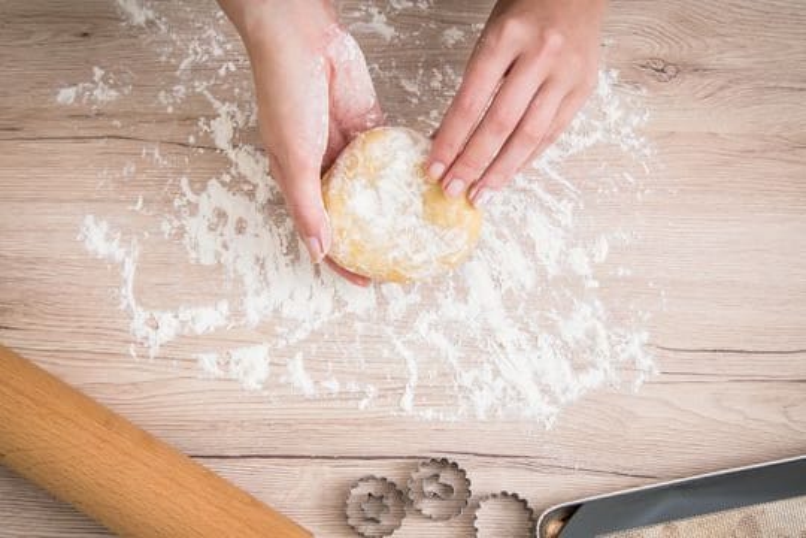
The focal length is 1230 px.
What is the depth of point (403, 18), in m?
0.775
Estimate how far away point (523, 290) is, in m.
0.760
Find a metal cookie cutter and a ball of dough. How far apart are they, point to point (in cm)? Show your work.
Metal cookie cutter: pixel (439, 489), depth: about 74.2 cm
Ball of dough: pixel (394, 209), depth: about 69.8 cm
Difference in the image plane: about 16.8 cm
Depth difference = 74.2 - 69.8 = 4.4 cm
Distance = sqrt(difference in the image plane^2 + depth difference^2) = sqrt(16.8^2 + 4.4^2) = 17.4 cm
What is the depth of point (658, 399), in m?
0.758
